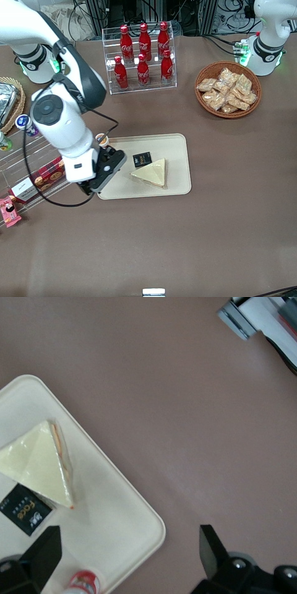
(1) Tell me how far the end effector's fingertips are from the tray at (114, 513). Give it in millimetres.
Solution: 259 mm
